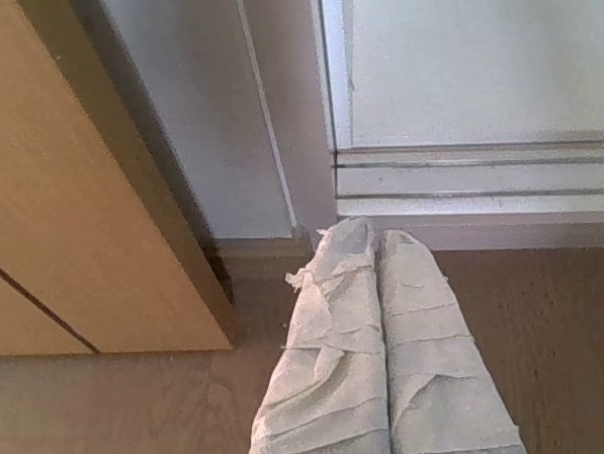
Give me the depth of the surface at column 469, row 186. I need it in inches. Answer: ~29.3 inches.
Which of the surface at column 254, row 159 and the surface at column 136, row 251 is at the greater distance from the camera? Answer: The surface at column 254, row 159.
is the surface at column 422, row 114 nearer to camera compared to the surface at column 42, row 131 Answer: No.
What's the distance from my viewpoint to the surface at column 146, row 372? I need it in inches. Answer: ~28.5 inches.
